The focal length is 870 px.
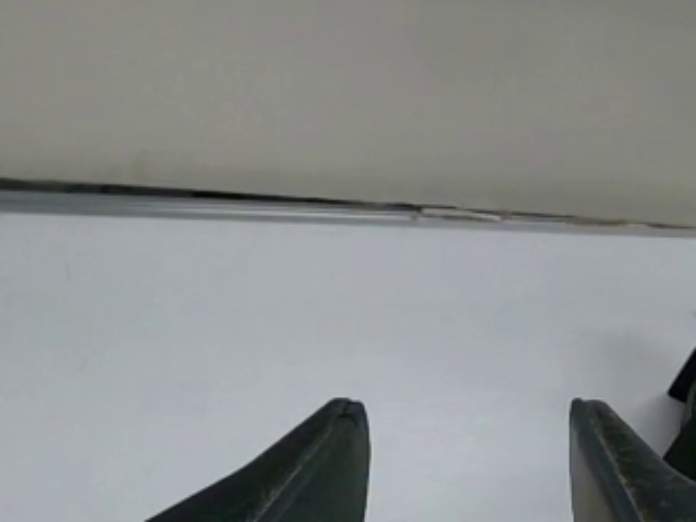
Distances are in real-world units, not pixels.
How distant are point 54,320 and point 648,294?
506 mm

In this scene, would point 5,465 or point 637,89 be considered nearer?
point 5,465

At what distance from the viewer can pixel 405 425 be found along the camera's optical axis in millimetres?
619

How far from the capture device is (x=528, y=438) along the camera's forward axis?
2.066 feet

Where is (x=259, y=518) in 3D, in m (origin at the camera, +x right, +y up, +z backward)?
(-0.009, -0.027, -0.092)

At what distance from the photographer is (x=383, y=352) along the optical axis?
0.673 meters

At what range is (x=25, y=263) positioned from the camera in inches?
26.60

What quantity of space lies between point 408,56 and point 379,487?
356 millimetres

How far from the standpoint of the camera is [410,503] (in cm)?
57.0

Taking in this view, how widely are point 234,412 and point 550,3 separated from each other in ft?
1.369

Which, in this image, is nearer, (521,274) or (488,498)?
(488,498)

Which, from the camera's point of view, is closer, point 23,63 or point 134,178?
point 23,63

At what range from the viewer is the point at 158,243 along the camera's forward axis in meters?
0.719

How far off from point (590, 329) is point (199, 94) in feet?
1.231

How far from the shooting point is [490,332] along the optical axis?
71.1 centimetres

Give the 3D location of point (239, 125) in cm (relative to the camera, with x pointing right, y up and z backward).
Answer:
(-8.6, 11.0, -74.6)

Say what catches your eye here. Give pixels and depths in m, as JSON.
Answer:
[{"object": "desk", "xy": [116, 332], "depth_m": 0.639}]

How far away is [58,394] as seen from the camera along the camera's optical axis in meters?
0.590
